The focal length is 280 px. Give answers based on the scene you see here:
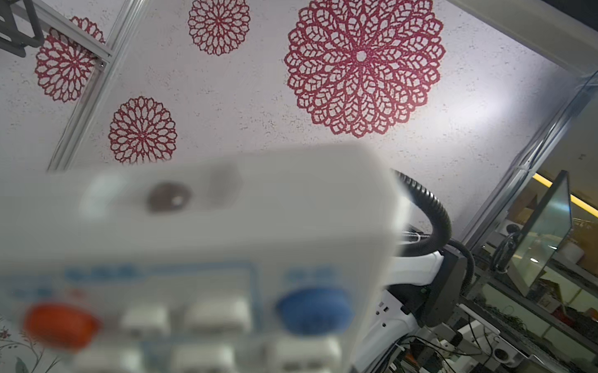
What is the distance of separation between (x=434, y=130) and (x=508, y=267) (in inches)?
12.57

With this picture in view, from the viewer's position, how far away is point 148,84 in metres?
0.71

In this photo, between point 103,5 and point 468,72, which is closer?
point 103,5

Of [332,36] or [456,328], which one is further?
[456,328]

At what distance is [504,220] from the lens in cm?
78.1

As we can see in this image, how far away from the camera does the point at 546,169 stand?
2.609ft

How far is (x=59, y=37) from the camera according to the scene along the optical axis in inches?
21.12

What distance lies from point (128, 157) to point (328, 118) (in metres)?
0.57

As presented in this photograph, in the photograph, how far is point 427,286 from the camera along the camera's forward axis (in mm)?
462

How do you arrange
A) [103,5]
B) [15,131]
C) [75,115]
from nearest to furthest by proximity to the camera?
[15,131] → [103,5] → [75,115]

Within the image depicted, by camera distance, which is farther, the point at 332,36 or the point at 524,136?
the point at 524,136

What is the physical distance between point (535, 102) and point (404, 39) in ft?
1.08

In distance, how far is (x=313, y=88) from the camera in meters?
0.75

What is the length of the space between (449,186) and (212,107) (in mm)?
641

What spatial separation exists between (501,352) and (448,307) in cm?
45.6

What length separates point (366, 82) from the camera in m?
0.75

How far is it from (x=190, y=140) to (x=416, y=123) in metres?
0.59

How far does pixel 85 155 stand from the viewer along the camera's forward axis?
2.332 feet

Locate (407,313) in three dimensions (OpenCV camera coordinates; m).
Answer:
(0.158, 0.182, 0.467)

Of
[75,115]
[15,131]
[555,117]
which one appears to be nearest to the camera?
[15,131]

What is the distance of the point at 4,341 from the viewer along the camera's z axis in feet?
1.04

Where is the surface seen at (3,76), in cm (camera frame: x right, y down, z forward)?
(-60.0, -21.4, 45.6)

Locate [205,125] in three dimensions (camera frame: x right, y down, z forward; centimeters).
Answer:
(-26.4, -16.0, 73.6)
